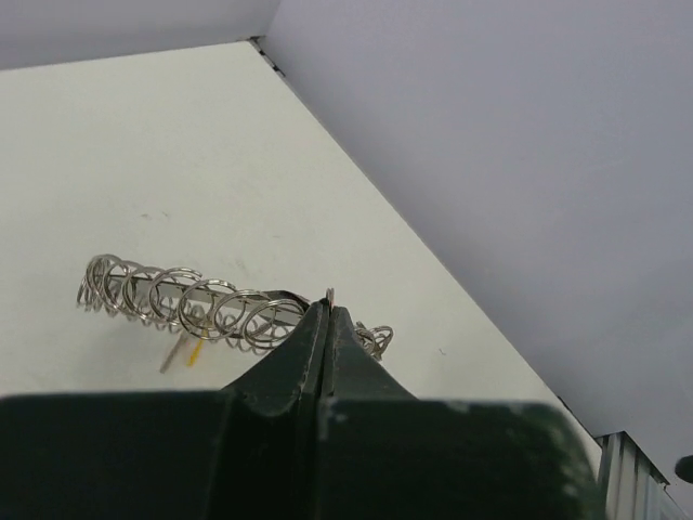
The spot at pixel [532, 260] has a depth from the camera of 534 mm.
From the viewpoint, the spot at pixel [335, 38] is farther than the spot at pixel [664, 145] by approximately 132 mm.
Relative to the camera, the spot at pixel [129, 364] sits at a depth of 297 mm.
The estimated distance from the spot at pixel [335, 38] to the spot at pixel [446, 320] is 380 mm.
